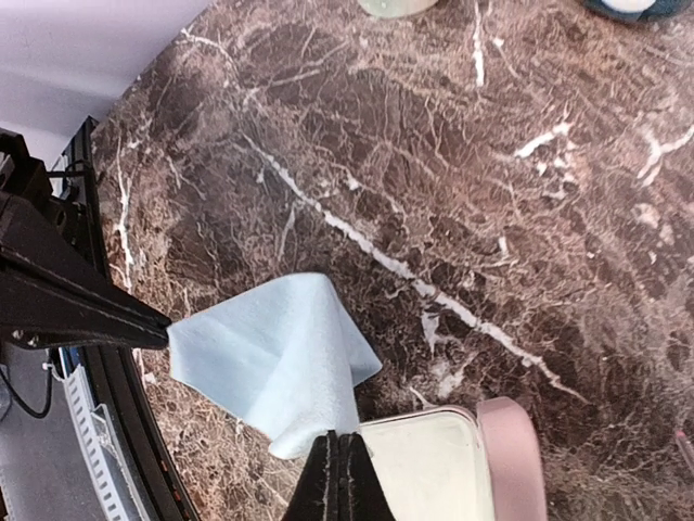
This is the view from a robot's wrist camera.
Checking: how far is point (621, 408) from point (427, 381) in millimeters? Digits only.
99

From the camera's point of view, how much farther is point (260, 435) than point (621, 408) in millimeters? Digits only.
73

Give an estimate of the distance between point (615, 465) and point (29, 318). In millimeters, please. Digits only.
248

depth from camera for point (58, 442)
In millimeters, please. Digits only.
290

